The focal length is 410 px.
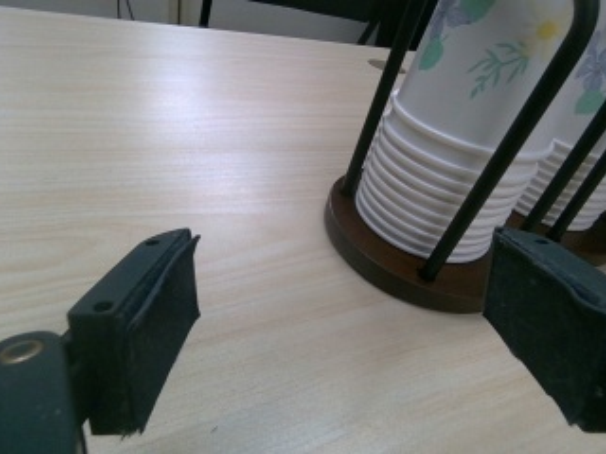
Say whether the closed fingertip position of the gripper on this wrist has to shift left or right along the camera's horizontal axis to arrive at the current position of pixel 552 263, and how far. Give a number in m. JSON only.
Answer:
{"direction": "right", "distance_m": 0.039}

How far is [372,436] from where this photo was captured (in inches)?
5.17

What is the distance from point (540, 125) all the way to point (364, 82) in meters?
0.30

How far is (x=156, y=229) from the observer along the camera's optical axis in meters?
0.18

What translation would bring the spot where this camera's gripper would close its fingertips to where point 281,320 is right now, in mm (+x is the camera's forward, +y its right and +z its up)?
(46, -18, -29)

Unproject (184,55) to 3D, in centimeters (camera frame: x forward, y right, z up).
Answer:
(37.4, -10.8, 15.6)

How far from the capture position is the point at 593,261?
0.23m

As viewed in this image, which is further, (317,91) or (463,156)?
(317,91)

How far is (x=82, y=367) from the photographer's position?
0.06m

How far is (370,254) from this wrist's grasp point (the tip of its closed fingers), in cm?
7.3

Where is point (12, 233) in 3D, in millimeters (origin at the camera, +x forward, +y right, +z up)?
(164, -117, -3)

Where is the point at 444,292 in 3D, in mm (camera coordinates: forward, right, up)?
(174, 60, -28)

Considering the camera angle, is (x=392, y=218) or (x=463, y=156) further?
(x=392, y=218)

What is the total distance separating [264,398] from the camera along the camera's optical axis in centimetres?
13.4

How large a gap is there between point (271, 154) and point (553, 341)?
0.687ft

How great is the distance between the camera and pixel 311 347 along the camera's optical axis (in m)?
0.15

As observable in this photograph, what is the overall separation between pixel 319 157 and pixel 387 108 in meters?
0.09

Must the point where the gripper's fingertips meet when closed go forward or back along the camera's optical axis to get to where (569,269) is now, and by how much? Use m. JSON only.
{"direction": "back", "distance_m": 0.037}

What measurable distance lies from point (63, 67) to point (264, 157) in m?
0.17

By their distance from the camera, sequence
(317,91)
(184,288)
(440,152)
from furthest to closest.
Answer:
1. (317,91)
2. (440,152)
3. (184,288)

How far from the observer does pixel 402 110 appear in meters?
0.17

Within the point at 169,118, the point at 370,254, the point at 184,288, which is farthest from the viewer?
the point at 169,118

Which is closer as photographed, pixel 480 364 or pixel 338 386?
pixel 338 386

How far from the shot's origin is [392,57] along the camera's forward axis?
175mm

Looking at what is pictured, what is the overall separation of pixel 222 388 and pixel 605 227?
9.99 inches

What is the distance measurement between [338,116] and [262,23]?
1385mm

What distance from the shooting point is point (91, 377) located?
2.39 inches
